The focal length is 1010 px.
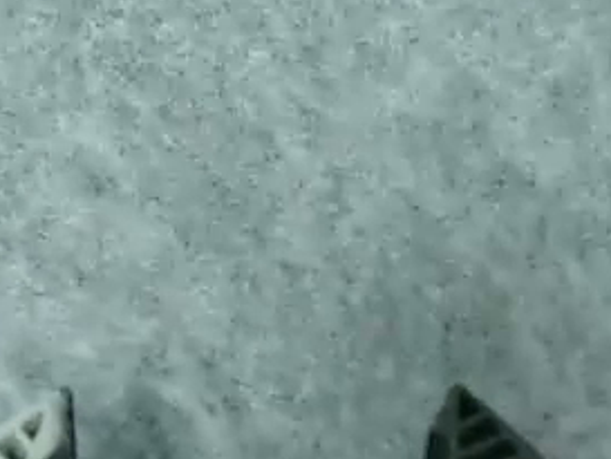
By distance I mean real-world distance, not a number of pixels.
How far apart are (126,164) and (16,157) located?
1.8 cm

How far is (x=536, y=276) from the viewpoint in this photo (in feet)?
0.604

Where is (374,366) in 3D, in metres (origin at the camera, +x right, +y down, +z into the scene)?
(0.012, 0.023, 0.171)

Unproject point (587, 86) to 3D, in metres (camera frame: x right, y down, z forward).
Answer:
(0.051, -0.026, 0.195)

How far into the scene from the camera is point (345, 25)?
18.1 cm

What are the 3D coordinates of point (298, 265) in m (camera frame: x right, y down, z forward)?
(-0.001, 0.006, 0.171)

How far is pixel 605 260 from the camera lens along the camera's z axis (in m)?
0.189

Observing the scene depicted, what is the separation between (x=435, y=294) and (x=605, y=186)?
4.0 centimetres

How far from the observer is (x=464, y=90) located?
0.187m

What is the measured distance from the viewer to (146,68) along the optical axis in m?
0.169

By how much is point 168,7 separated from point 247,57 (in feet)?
0.051

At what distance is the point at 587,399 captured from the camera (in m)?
0.183

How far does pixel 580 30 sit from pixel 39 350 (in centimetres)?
11.5

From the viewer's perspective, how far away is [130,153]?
0.542 feet

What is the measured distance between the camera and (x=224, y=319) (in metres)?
0.165

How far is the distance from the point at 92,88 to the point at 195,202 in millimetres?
25

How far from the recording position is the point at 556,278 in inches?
7.30

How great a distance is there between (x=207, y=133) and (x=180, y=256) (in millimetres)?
22
